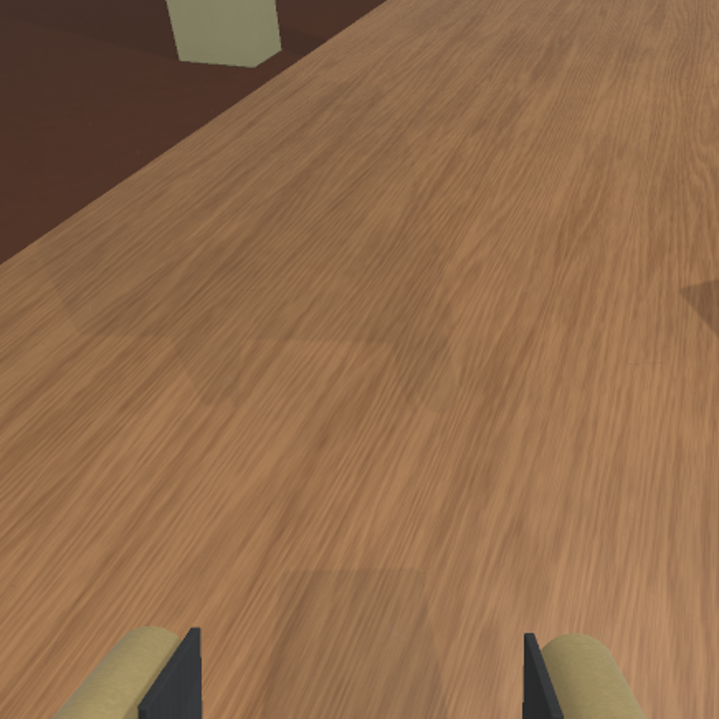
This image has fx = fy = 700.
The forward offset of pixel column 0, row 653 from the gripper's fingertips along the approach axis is 0.069 m.
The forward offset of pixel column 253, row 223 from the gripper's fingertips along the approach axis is 0.263 m.
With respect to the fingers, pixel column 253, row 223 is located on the left.
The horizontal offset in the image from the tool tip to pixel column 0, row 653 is 0.104 m to the left.
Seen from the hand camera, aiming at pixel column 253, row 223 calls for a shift up.
